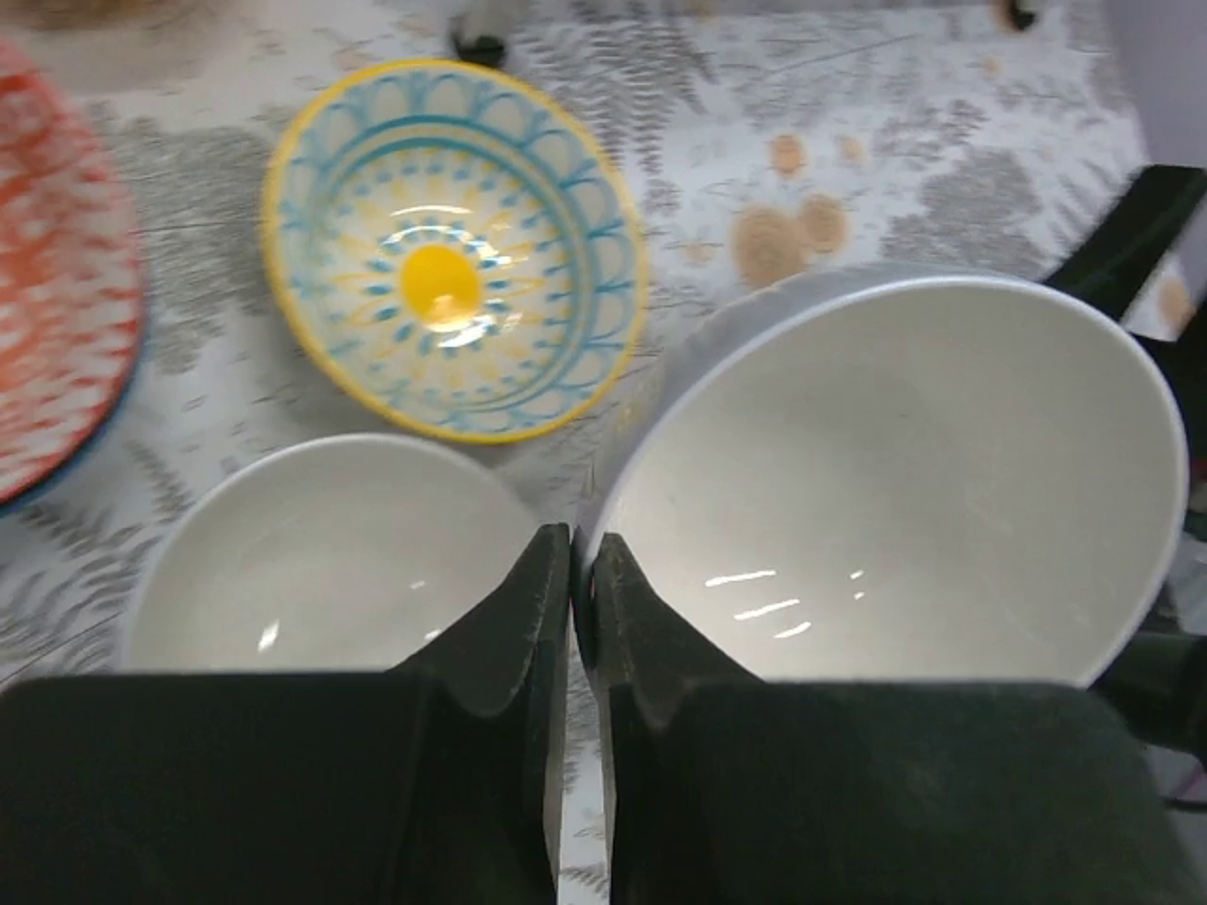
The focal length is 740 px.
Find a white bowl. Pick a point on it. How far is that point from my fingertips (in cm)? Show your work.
Where the fingertips would meet: pixel (581, 549), depth ≈ 14.9 cm
White bowl: pixel (898, 472), depth ≈ 18.1 cm
Forward = object depth - fingertip depth = 18.1 - 14.9 = 3.2 cm
Right of the fingertips ≈ 7.7 cm
Down from the fingertips ≈ -1.5 cm
Straight-line distance = √(forward² + right² + down²) = √(3.2² + 7.7² + (-1.5)²) = 8.5 cm
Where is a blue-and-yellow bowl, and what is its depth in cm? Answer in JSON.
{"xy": [455, 255], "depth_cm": 27.4}
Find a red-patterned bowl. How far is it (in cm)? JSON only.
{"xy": [68, 255], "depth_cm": 18.0}
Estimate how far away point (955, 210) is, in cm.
42.0
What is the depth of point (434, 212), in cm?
27.0
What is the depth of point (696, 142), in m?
0.342
